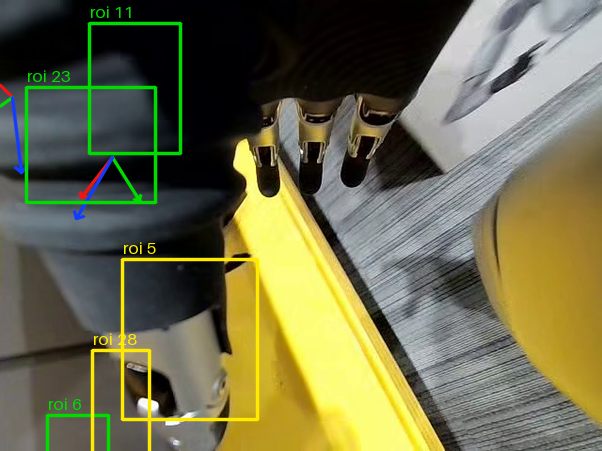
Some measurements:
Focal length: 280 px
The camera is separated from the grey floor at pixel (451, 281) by 531 mm.
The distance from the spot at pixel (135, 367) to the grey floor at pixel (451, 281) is 570 mm.
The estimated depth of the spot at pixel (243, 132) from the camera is 57 mm.
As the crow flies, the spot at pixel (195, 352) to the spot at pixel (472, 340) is 570 mm.
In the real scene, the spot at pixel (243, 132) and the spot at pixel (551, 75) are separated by 583 mm, point to point.
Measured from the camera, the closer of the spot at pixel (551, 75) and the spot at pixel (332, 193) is the spot at pixel (551, 75).
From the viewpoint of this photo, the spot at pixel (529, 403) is 444 mm away.
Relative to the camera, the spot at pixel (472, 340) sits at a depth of 504 mm.
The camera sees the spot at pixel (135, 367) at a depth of 75 mm.
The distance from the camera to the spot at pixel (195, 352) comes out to 77 mm.
